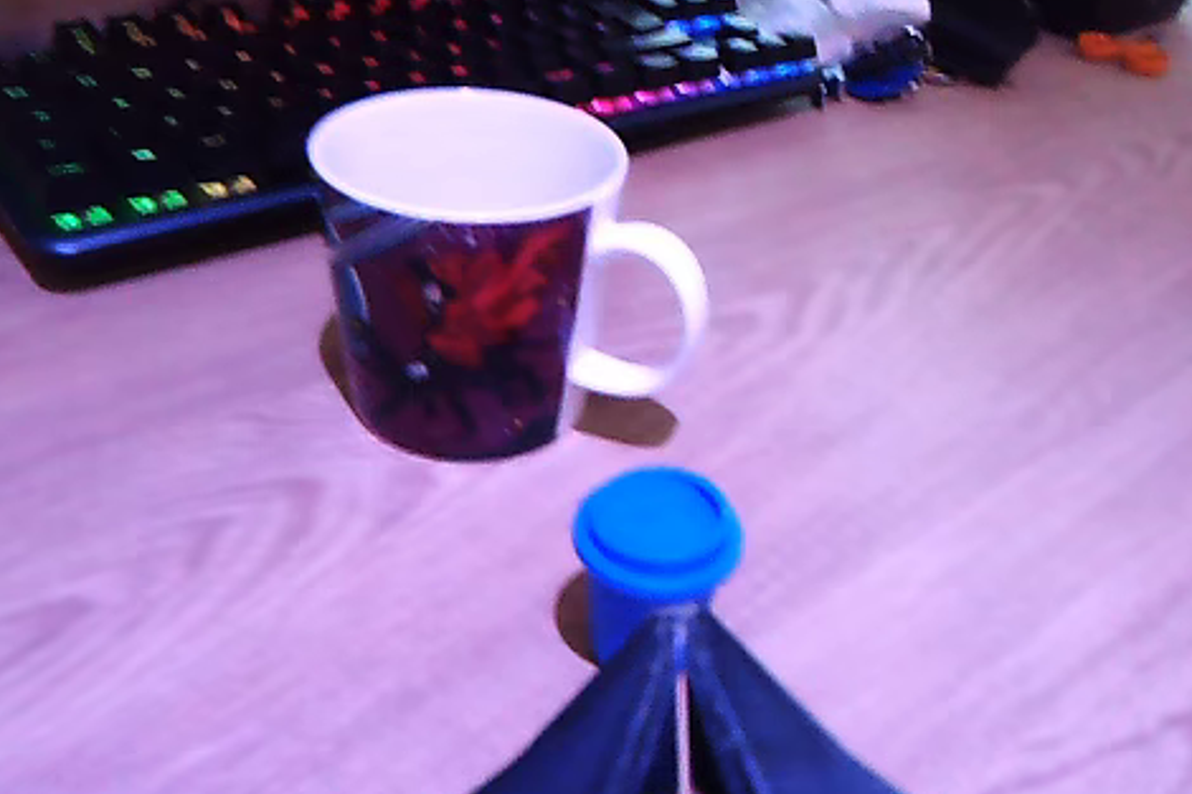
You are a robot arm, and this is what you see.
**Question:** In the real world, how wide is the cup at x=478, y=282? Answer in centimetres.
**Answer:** 9

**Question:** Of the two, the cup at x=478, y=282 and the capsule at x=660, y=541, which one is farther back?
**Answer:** cup

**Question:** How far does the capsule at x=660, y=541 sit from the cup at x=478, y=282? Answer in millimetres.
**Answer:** 84

